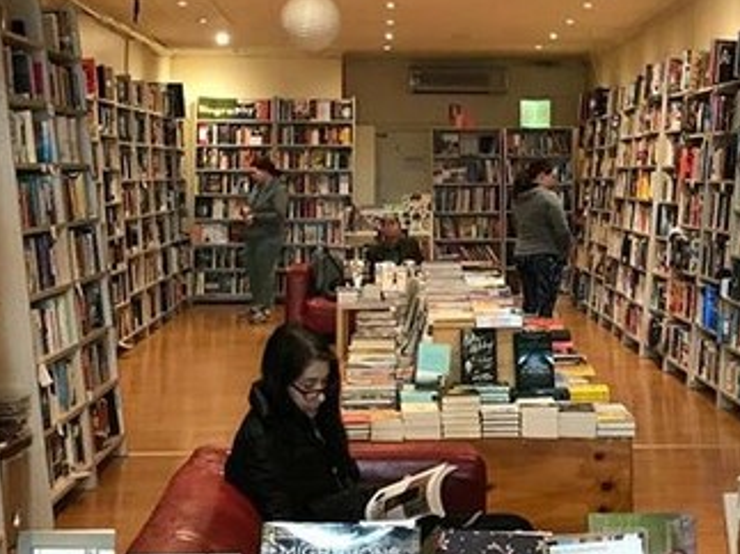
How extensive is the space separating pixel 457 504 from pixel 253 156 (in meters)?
11.6

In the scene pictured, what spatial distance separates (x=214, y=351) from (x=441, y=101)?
678 cm

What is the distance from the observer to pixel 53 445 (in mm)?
6256

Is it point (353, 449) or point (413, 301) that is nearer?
point (353, 449)

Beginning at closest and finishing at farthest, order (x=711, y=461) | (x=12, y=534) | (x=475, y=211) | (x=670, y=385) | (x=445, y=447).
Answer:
(x=445, y=447), (x=12, y=534), (x=711, y=461), (x=670, y=385), (x=475, y=211)

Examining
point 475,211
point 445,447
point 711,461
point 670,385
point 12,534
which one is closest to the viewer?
point 445,447

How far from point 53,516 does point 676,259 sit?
5808mm

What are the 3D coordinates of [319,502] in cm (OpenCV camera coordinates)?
(-15, 68, 388)

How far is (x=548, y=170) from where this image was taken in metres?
10.8

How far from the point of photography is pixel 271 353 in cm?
388

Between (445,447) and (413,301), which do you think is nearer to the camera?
(445,447)

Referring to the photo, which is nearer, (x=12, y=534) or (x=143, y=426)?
(x=12, y=534)

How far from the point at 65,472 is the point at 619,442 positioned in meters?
3.05

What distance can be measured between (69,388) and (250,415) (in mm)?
2895

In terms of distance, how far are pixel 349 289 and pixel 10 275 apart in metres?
2.69

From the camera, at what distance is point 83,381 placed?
22.4 feet

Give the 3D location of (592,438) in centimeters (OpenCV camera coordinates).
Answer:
(80, 58, 453)

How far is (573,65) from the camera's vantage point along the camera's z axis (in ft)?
55.9

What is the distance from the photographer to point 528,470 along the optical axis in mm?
4517

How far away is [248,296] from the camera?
1529cm

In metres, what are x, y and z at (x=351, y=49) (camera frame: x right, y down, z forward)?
(-0.23, -2.97, 16.32)

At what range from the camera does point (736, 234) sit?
8.74m

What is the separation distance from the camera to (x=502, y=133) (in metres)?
16.3
